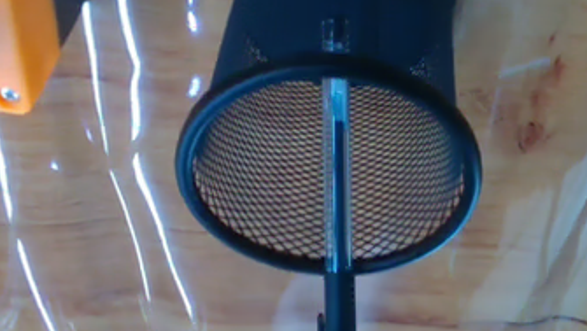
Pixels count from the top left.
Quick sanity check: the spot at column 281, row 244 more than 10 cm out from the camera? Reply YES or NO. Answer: YES
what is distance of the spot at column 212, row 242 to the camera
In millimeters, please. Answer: ~401 mm
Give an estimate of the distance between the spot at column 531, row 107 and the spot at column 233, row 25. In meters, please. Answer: ~0.138 m
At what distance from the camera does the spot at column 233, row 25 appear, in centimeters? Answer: ~24.0 cm
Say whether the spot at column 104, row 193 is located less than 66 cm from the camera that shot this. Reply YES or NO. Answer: YES
